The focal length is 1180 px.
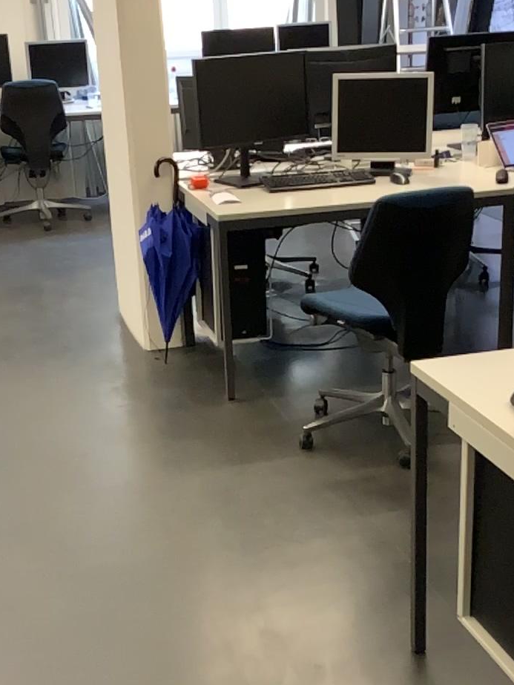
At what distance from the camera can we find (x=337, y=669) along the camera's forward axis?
276cm

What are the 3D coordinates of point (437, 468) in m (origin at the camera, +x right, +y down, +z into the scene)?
(0.39, 0.28, 2.55)

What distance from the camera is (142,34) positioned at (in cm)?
497

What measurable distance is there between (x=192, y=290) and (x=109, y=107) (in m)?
0.87

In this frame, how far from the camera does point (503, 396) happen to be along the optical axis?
7.77ft

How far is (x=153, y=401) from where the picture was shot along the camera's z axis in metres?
4.58

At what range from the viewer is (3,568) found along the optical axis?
3.30 m

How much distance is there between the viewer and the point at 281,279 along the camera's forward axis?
172 inches

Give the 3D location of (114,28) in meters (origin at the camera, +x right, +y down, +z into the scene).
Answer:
(-0.59, -1.29, 4.93)

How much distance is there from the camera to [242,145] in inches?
197

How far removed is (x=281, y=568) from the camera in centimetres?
324

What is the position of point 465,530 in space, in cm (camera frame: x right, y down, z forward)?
(45, 40, 251)

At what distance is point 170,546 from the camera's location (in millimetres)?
3399
